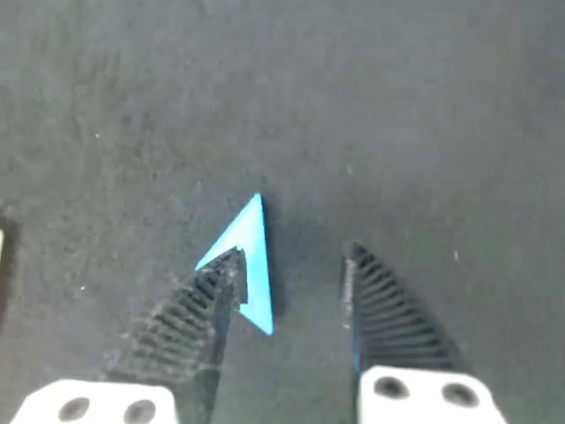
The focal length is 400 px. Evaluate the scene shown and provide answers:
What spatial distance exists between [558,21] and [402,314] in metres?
0.118

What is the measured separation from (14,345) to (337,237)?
12.2 centimetres

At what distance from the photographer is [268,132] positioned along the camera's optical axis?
136 millimetres

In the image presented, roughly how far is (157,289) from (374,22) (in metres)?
0.117

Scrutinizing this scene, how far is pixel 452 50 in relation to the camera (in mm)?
135

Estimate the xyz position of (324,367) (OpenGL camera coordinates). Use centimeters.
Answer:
(1.8, -6.1, -15.3)

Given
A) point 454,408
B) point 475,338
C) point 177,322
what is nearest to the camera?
point 454,408

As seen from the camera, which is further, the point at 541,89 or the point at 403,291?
the point at 541,89

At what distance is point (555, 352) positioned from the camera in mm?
160

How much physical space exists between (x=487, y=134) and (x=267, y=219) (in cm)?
8.3

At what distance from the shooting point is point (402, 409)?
0.236 feet

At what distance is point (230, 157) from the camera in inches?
5.37

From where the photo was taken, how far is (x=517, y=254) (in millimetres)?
151

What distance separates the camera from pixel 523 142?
143mm

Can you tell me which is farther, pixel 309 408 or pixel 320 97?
pixel 309 408

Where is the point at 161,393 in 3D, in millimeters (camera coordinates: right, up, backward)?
(-21, -34, -74)

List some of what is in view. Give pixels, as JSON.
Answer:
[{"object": "blue triangle", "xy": [249, 257]}]

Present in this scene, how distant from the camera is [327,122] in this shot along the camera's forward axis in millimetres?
136
